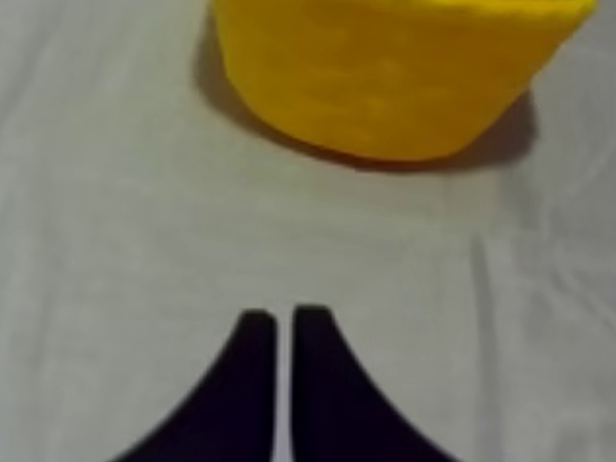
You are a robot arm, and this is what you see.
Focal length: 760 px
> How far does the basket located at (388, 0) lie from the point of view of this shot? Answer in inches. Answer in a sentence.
From the lens, the basket located at (388, 0) is about 10.9in away.
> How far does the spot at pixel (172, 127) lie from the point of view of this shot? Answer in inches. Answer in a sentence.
From the lens, the spot at pixel (172, 127) is about 14.0in away.
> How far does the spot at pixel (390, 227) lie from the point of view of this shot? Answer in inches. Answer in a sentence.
From the lens, the spot at pixel (390, 227) is about 13.5in away.
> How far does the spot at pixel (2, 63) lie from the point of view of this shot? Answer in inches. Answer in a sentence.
From the lens, the spot at pixel (2, 63) is about 14.4in away.
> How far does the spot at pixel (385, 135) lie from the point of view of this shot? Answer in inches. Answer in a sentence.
From the lens, the spot at pixel (385, 135) is about 13.5in away.
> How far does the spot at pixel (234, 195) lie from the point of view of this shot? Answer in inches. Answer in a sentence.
From the lens, the spot at pixel (234, 195) is about 13.3in away.
